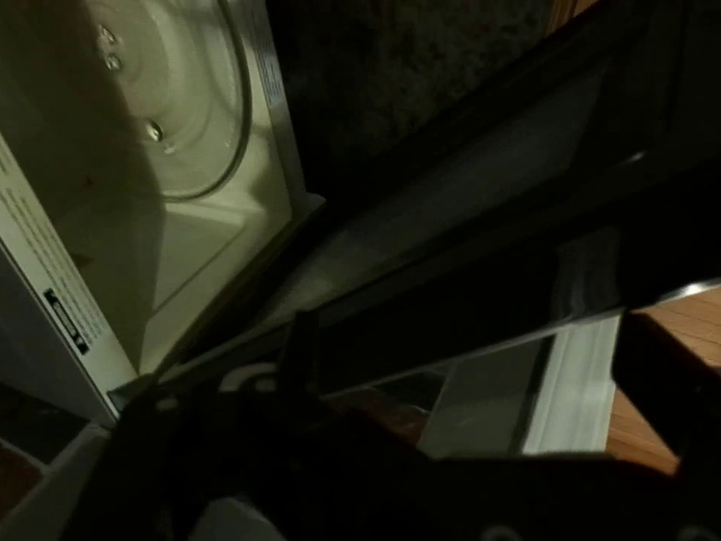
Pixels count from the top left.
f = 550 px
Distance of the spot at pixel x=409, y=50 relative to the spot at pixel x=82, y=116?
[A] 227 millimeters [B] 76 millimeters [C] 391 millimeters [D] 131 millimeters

C

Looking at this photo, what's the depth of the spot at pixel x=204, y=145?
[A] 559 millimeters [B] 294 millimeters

A

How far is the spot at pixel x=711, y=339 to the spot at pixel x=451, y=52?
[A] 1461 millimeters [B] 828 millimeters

A

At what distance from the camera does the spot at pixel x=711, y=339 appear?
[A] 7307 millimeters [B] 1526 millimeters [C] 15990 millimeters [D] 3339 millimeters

B

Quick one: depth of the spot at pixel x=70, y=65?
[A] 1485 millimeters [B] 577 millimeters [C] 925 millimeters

B

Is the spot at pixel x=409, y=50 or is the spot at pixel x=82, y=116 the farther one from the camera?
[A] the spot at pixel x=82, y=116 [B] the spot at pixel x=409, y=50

A

